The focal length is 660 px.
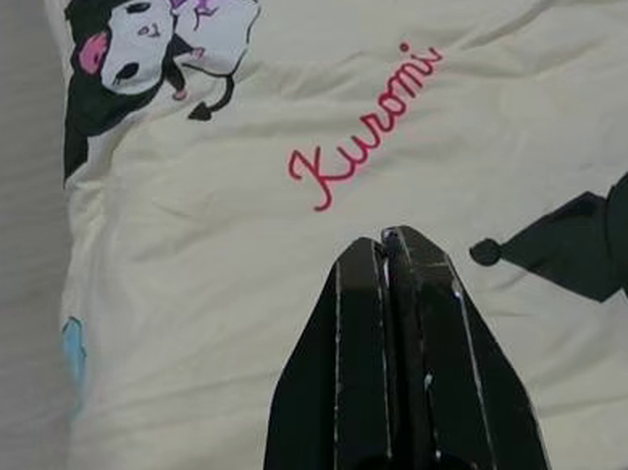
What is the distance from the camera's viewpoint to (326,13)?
48.4 centimetres

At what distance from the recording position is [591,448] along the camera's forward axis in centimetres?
34.4

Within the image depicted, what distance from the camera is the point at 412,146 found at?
438mm

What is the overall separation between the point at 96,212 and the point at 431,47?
281 mm

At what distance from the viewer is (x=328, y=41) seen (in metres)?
0.475

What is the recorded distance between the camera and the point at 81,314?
1.638 feet

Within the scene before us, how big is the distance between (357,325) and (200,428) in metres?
0.338

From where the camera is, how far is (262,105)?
47.1 cm

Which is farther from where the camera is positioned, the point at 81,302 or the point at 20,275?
the point at 20,275

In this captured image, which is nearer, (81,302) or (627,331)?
(627,331)

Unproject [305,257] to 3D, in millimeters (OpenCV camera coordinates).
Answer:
(-5, 15, 423)

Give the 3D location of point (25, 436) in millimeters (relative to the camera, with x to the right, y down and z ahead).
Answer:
(-379, 264, 905)

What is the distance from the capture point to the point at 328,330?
84mm

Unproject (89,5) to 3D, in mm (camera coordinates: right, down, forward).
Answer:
(-192, -196, 562)

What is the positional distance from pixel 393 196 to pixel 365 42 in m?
0.122

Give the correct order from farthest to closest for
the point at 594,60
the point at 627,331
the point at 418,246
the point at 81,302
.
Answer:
the point at 81,302, the point at 594,60, the point at 627,331, the point at 418,246

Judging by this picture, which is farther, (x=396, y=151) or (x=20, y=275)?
(x=20, y=275)

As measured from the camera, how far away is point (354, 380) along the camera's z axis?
0.074 meters

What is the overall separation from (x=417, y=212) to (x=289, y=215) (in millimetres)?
84

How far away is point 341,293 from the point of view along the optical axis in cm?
8.7

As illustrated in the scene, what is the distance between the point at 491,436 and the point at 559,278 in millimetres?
334

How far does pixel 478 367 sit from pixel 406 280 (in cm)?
1.6

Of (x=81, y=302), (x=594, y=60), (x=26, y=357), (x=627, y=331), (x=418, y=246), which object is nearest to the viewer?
(x=418, y=246)
